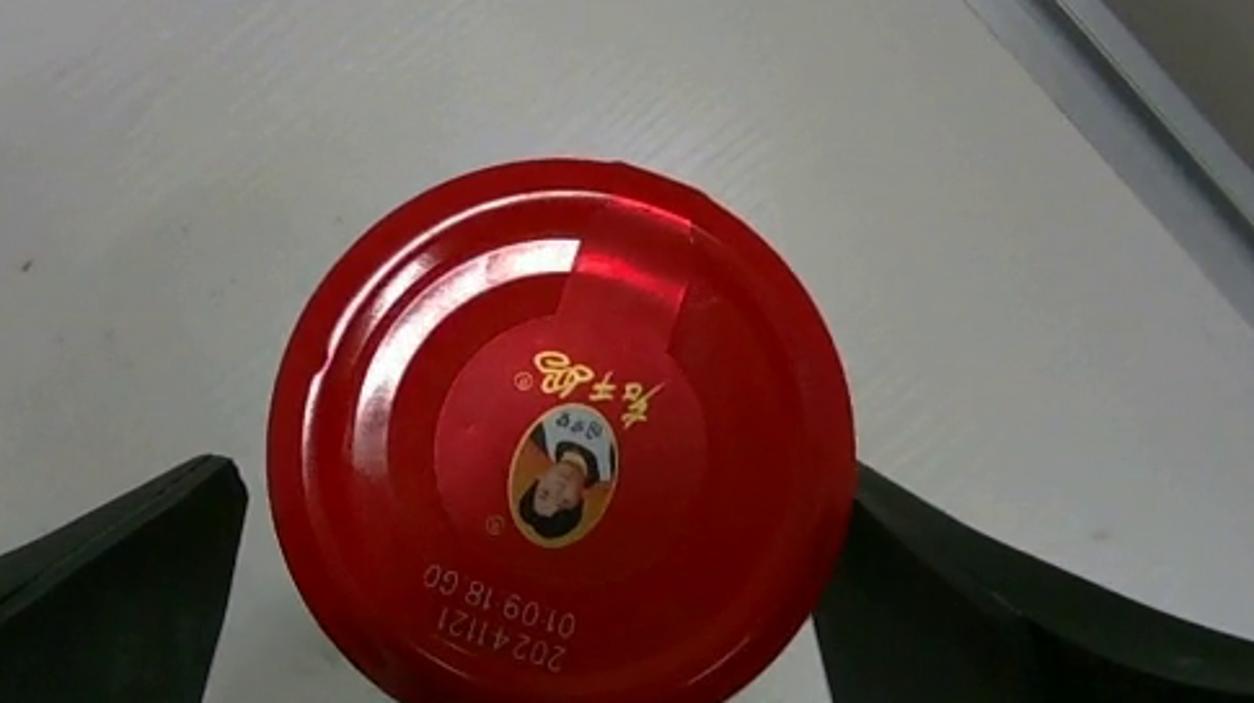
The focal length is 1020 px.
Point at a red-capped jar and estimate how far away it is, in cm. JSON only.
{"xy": [562, 417], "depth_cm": 11.2}
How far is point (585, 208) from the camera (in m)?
0.115
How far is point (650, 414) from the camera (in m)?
0.112
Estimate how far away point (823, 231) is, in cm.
25.4
